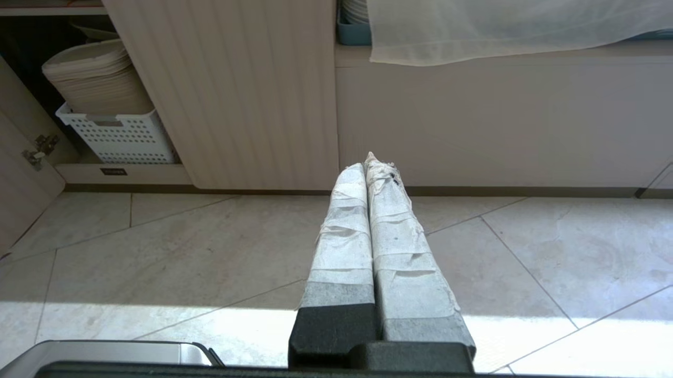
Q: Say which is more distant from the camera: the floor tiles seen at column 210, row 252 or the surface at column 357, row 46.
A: floor tiles seen at column 210, row 252
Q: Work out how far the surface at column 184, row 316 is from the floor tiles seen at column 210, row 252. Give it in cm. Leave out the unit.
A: 16.5
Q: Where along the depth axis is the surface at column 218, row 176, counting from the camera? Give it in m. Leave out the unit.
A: 0.890
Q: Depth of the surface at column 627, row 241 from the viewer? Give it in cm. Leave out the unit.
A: 80.5
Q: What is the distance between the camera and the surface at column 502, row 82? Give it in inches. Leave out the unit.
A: 26.0
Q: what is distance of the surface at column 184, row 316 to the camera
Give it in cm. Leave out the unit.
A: 73.3
